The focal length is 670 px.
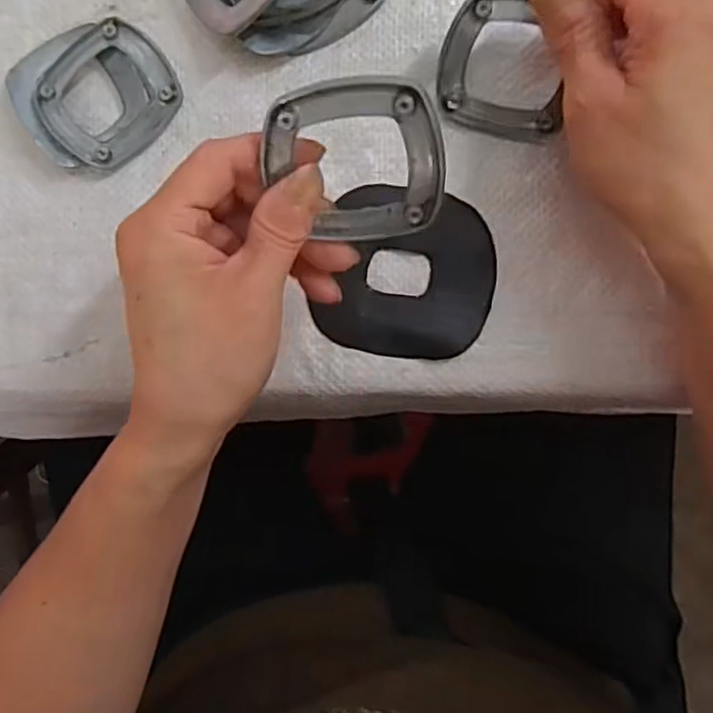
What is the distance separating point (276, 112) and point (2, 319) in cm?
17.4

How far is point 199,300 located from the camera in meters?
0.22

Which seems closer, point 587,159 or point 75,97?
point 587,159

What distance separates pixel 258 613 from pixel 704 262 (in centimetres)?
29.0

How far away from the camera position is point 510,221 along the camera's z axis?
310 mm

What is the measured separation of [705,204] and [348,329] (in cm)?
14.3

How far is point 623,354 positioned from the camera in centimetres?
32.1

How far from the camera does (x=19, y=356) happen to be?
0.988 ft

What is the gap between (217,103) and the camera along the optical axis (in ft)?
0.99

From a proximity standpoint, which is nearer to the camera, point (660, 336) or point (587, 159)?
point (587, 159)

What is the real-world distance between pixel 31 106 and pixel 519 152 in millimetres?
226

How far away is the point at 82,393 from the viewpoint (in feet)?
1.02

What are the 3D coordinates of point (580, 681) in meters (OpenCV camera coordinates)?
(0.115, 0.172, 0.401)

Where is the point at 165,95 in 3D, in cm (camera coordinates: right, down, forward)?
(-8.8, -12.1, 28.9)

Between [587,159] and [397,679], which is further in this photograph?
[397,679]

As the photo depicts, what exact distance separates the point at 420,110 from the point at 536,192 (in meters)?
0.11

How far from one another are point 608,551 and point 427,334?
0.24 meters

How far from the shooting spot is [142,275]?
21.8 cm

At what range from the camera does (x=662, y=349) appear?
12.64 inches

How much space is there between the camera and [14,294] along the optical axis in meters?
0.30

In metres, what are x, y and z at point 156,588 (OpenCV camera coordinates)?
(-0.086, 0.097, 0.281)
